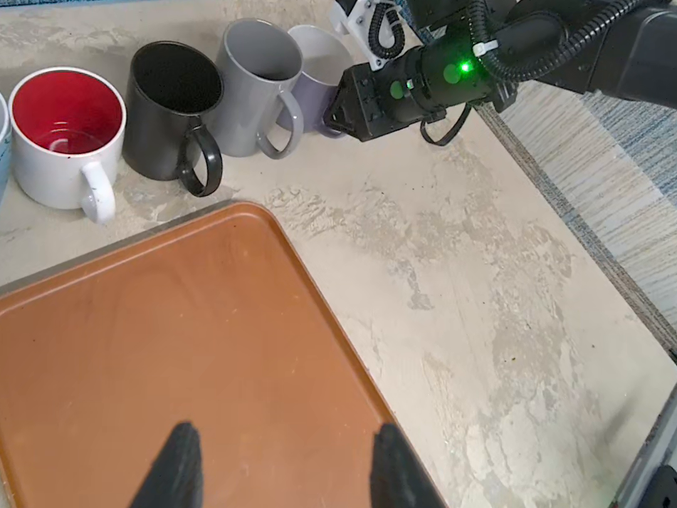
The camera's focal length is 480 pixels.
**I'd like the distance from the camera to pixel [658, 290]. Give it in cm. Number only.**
73.1

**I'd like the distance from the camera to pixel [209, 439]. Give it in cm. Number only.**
38.1

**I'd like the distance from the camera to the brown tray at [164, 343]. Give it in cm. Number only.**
39.3

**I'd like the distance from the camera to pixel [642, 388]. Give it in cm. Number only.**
63.8

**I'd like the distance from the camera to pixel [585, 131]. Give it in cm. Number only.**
70.9

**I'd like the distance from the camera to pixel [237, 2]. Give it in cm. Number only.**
61.5

